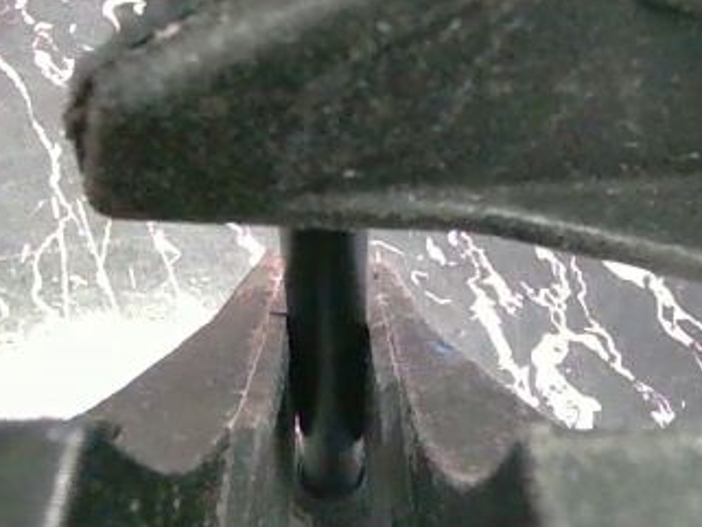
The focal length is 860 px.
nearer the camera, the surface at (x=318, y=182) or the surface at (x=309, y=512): the surface at (x=318, y=182)
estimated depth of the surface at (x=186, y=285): 37 cm
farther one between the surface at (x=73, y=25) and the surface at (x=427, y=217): the surface at (x=73, y=25)
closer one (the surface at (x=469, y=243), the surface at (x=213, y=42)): the surface at (x=213, y=42)
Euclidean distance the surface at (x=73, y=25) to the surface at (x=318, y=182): 38 cm
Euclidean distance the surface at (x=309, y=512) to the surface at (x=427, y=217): 9 cm
